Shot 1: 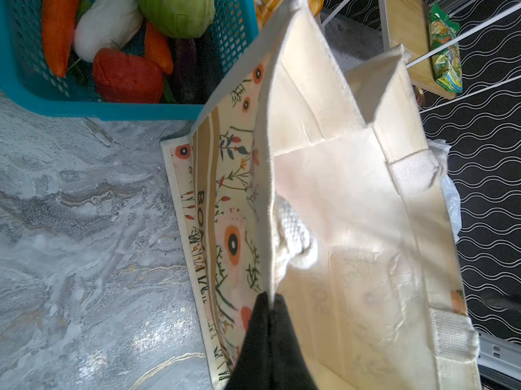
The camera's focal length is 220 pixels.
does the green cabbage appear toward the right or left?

left

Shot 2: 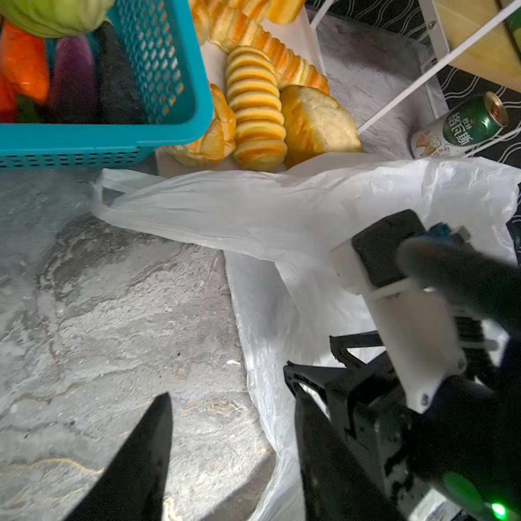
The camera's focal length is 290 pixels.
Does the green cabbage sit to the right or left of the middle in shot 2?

left

